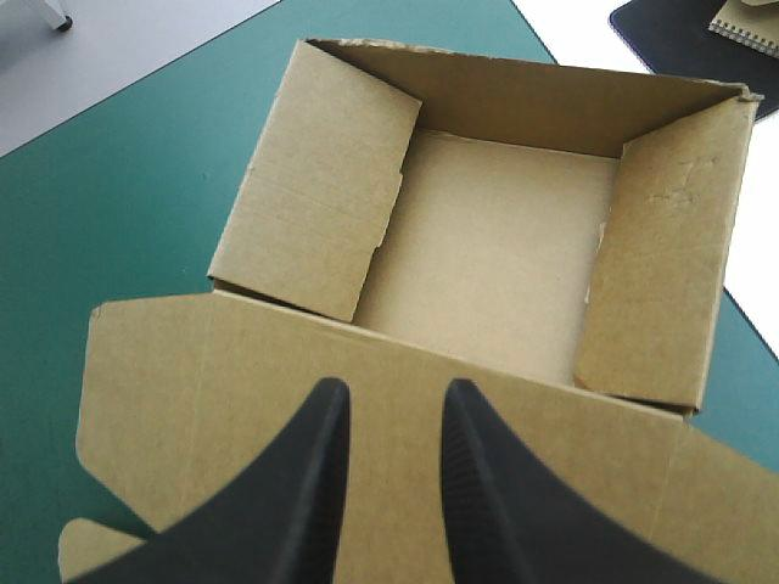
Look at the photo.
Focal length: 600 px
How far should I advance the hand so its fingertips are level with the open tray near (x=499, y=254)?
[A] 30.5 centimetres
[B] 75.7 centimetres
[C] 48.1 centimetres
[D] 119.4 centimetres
A
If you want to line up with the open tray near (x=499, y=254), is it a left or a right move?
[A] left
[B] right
B
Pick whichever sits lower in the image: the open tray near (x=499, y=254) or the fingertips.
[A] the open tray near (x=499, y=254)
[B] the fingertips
B
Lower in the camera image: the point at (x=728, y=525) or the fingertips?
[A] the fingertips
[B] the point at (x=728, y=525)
B
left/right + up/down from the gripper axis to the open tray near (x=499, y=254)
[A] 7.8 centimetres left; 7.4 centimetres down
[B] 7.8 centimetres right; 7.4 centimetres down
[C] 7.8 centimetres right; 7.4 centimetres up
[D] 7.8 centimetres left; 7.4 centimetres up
B
